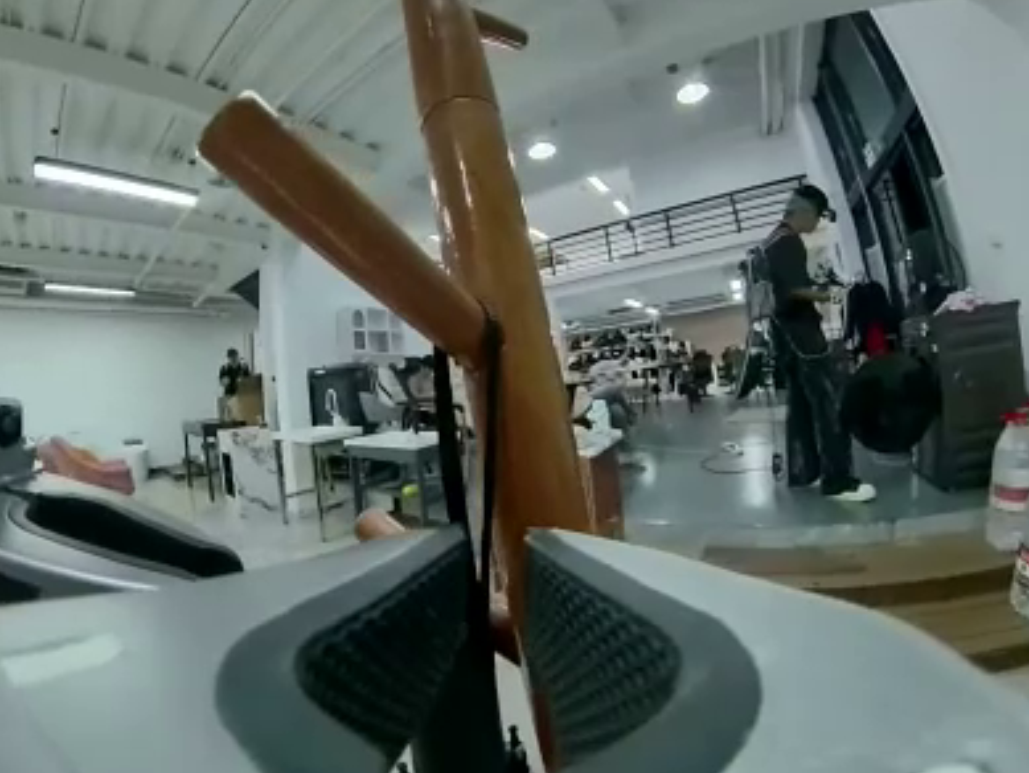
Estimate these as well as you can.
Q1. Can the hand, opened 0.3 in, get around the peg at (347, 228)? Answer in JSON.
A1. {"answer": false}

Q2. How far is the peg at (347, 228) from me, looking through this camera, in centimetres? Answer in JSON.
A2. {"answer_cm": 8.4}

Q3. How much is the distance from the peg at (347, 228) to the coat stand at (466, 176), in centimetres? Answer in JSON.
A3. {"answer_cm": 5.9}

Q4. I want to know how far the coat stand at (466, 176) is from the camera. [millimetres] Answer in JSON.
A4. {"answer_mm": 129}

